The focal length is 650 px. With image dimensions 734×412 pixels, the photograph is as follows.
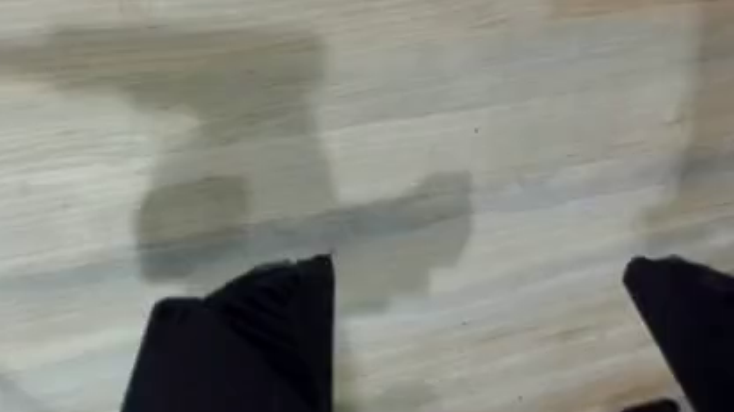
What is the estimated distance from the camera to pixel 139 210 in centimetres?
34.2

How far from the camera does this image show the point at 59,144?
32.5cm

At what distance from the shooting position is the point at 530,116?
0.406 metres

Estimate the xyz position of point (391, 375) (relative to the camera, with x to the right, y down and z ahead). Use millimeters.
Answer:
(15, 107, 405)

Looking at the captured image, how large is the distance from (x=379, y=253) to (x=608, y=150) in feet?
0.544

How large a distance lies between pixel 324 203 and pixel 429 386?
0.140 metres

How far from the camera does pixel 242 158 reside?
356 millimetres

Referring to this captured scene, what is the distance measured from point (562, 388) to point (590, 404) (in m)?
0.028

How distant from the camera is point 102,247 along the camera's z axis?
340mm

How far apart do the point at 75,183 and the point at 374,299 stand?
0.596 feet

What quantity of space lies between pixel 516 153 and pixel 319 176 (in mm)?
126

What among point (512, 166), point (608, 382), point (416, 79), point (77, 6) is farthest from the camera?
point (608, 382)

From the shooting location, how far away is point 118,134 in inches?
13.13

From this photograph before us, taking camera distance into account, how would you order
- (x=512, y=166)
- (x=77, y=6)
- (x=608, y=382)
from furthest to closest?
1. (x=608, y=382)
2. (x=512, y=166)
3. (x=77, y=6)

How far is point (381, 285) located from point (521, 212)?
10.2 centimetres

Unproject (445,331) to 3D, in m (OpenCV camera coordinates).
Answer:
(0.049, 0.080, 0.411)

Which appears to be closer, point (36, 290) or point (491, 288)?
point (36, 290)

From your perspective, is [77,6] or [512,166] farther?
[512,166]

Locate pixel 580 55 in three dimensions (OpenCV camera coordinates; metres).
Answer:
(0.131, -0.092, 0.410)

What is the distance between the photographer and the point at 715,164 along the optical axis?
1.494 feet

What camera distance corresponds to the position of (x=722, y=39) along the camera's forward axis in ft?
1.445

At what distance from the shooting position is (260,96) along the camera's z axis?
0.353 metres

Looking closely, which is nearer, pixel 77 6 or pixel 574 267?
pixel 77 6
